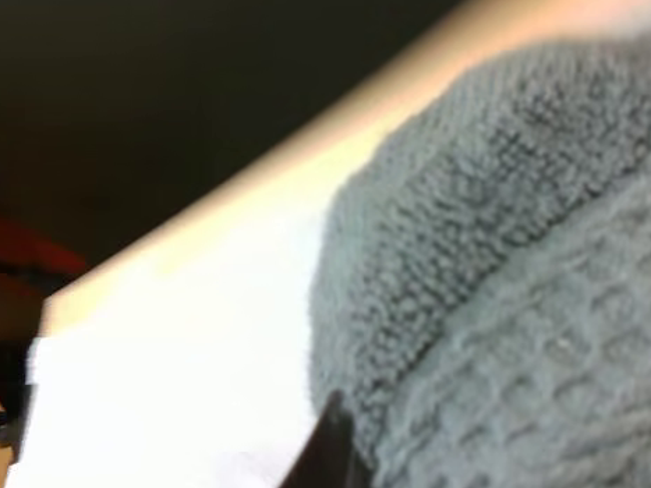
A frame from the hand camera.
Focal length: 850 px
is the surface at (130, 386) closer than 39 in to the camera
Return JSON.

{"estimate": true}

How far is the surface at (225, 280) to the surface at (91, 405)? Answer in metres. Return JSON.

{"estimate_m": 0.179}

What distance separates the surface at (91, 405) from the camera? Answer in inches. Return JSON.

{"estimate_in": 25.1}

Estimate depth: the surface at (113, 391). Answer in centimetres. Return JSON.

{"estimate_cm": 61.5}

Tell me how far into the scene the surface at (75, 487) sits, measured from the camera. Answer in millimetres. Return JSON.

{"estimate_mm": 615}

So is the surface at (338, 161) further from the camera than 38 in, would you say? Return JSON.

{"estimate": false}

